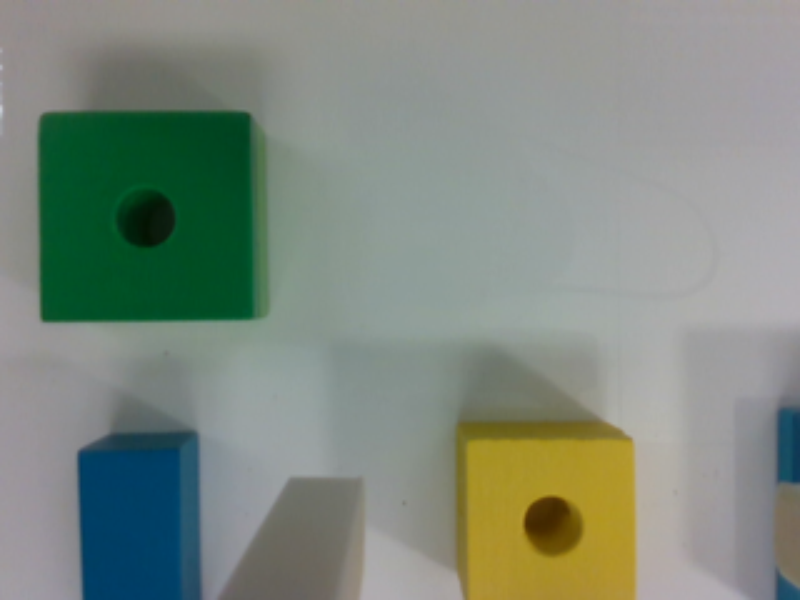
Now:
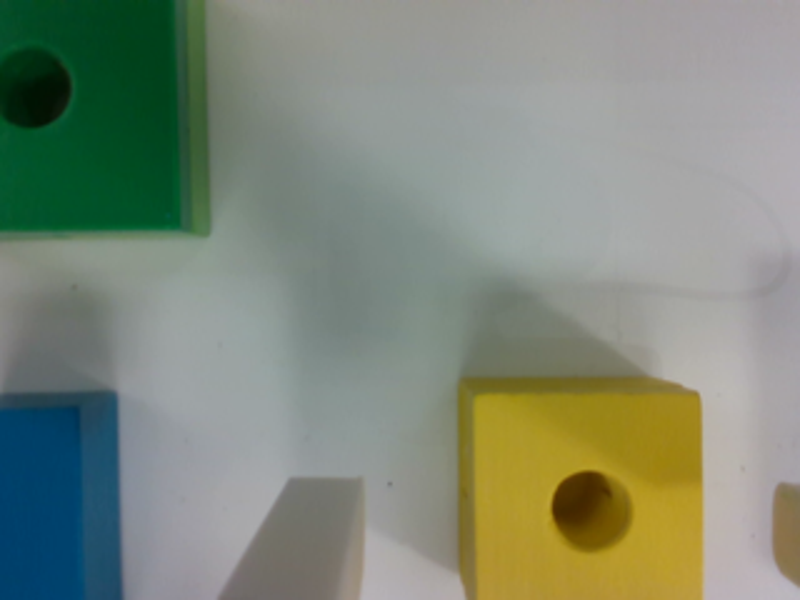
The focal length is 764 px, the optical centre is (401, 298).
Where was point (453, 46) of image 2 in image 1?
[452, 170]
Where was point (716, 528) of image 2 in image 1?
[654, 538]
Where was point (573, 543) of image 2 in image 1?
[540, 550]
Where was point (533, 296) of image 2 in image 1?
[514, 359]
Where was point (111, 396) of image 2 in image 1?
[194, 435]
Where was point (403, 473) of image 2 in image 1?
[414, 495]
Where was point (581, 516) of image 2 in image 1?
[548, 528]
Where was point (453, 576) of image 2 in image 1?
[453, 574]
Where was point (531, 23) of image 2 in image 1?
[511, 153]
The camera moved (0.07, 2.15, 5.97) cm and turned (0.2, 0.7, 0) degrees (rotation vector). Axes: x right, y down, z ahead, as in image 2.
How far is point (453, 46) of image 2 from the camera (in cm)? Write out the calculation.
In image 1: (452, 170)
Lens distortion: small
Without the rotation = (452, 170) rotated by (-0.2, -0.7, 0) degrees = (443, 173)
Parallax in y = 173 − 46 = 127 px
Pixels from centre = 173 − 298 = -125 px
Depth = (focal length × move down − pixels from centre × move ahead) / parallax = (764 × 2.15 − (-125) × 5.97) / 127 = (1642.6 − (-746.25)) / 127 = 2388.85 / 127 = 18.8 cm
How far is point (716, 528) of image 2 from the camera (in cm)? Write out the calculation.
In image 1: (654, 538)
Lens distortion: small
Without the rotation = (654, 538) rotated by (-0.2, -0.7, 0) degrees = (644, 540)
Parallax in x = 644 − 716 = -72 px
Pixels from centre = 644 − 401 = 243 px
Depth = (focal length × move right − pixels from centre × move ahead) / parallax = (764 × 0.07 − 243 × 5.97) / (-72) = (53.48 − 1450.71) / (-72) = -1397.23 / (-72) = 19.4 cm
